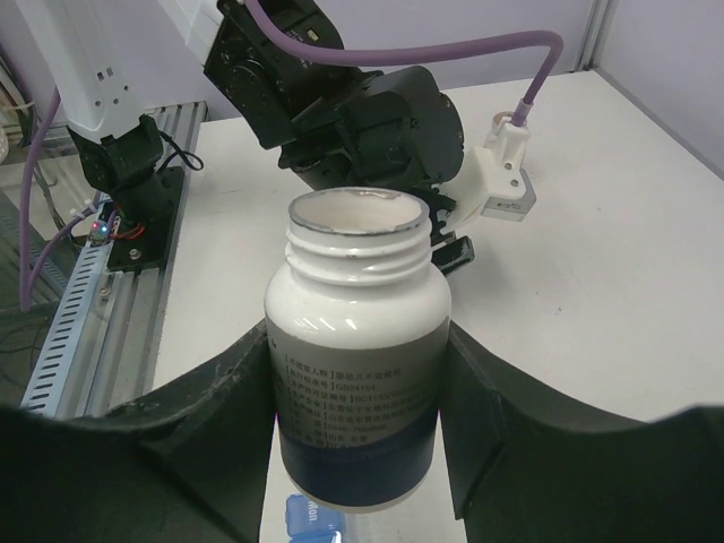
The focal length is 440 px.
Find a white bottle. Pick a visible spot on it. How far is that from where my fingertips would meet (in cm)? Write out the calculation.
Where the fingertips would meet: at (359, 327), depth ≈ 14.9 cm
White bottle: at (358, 302), depth ≈ 10.1 cm
Forward = object depth - fingertip depth = 10.1 - 14.9 = -4.8 cm
Right of the fingertips ≈ 0.0 cm
Down from the fingertips ≈ -1.1 cm
Total distance = √(forward² + right² + down²) = √((-4.8)² + 0.0² + (-1.1)²) = 4.9 cm
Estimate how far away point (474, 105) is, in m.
0.722
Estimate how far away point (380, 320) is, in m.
0.100
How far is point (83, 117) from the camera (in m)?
0.441
